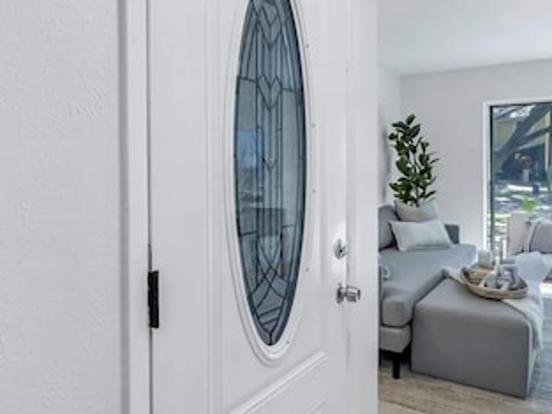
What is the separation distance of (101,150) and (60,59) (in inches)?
6.1

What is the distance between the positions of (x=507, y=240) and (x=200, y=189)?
18.4 feet

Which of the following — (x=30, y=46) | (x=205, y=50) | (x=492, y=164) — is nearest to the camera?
(x=30, y=46)

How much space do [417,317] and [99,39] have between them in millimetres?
2956

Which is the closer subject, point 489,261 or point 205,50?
point 205,50

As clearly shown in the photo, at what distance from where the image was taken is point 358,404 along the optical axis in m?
1.85

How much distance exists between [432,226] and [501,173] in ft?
4.62

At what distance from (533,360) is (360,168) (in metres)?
2.15

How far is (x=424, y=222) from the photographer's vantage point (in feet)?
18.2

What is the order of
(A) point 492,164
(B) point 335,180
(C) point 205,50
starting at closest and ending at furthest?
(C) point 205,50, (B) point 335,180, (A) point 492,164

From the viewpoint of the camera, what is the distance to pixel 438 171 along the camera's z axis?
646cm

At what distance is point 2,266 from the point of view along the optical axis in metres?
0.65

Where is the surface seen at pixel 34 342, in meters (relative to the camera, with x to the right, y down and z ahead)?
(-0.35, 0.20, 0.70)

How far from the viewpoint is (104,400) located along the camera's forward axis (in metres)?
0.81

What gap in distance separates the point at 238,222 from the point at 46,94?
0.57 meters

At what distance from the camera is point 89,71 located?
771mm

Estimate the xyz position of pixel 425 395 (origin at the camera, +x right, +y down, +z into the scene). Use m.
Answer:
(0.84, 1.09, 3.06)

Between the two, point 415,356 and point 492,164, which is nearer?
point 415,356

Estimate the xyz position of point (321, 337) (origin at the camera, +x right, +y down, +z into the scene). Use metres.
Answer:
(0.13, 0.39, 1.54)

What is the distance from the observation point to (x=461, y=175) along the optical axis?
20.8 ft

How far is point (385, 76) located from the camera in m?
6.16

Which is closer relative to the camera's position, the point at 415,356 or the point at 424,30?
the point at 415,356

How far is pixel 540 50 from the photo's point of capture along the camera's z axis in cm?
539
